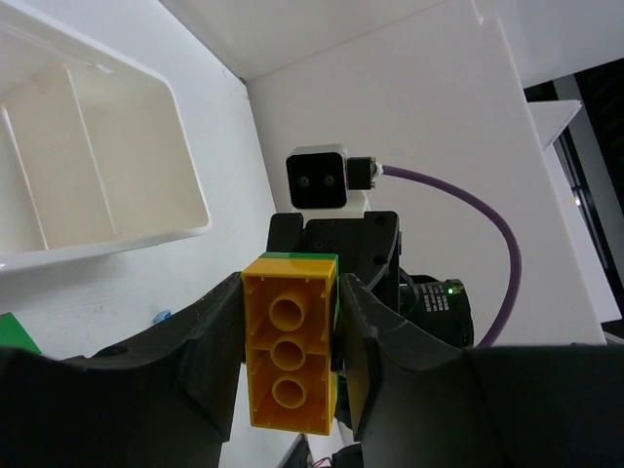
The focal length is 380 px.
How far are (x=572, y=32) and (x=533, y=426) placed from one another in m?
1.227

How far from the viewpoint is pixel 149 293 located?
376 millimetres

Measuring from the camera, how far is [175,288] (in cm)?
41.7

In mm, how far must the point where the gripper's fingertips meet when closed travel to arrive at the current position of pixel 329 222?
109

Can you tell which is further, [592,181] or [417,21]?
[592,181]

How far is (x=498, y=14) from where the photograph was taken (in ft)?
2.659

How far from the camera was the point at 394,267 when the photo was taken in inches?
8.95

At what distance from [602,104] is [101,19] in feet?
14.183

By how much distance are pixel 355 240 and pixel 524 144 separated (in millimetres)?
665

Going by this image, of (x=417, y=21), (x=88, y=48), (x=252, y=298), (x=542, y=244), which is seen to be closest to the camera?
(x=252, y=298)

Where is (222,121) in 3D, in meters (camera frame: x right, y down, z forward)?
(-0.161, -0.208, 0.669)

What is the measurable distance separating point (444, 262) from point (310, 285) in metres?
0.696

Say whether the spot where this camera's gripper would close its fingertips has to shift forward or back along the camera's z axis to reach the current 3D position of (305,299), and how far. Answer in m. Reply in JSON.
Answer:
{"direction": "back", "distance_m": 0.027}

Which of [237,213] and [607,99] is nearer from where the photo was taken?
[237,213]

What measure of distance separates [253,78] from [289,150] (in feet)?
0.640

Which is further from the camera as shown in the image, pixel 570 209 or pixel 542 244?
pixel 570 209

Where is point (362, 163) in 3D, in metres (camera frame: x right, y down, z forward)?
(0.034, -0.054, 0.270)

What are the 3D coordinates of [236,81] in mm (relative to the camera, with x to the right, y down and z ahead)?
(-163, -333, 798)

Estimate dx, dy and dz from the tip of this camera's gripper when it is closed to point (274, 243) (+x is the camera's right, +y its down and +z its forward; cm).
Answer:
(-1.9, -1.4, 8.8)

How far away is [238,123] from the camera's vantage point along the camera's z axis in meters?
0.741

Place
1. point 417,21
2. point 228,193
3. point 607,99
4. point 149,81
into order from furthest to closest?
point 607,99, point 417,21, point 228,193, point 149,81

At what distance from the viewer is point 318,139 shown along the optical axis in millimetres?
843

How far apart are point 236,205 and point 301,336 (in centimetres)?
52.5

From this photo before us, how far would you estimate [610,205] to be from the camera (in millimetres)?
3553

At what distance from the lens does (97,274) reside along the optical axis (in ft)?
1.057

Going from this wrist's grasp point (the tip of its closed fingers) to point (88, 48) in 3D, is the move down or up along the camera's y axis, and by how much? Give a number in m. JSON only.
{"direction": "up", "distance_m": 0.143}

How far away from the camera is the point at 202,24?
66.6 cm
